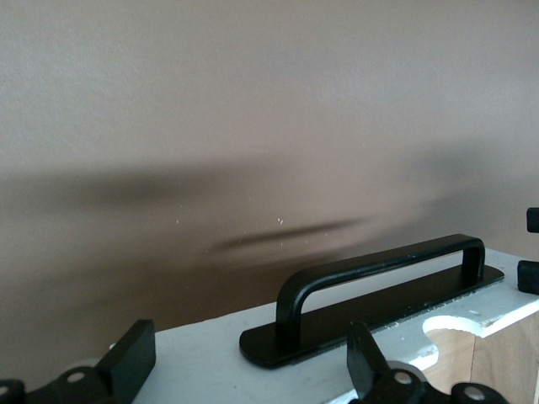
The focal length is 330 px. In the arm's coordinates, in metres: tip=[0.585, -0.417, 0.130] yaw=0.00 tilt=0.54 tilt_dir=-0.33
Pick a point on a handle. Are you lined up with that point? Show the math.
Handle: at (307, 281)
Spot straight below the gripper: (250, 327)
Offset right in the image ≈ 0.029 m
Offset up in the image ≈ 0.022 m
Image right, in the arm's axes = (cos(yaw), sin(yaw)) = (cos(0.00), sin(0.00)) = (1.000, 0.000)
Image up, in the arm's axes = (-sin(yaw), cos(yaw)) = (0.000, 1.000)
Move = offset right × image right + offset up × image up = 0.029 × (1.000, 0.000) + 0.022 × (0.000, 1.000) = (0.029, 0.022) m
New position = tip + move = (0.585, -0.417) + (0.029, 0.022) = (0.614, -0.395) m
Length of the move = √(0.029² + 0.022²) = 0.036 m
Lined up (within 0.02 m)? 0.036 ≥ 0.02, so no
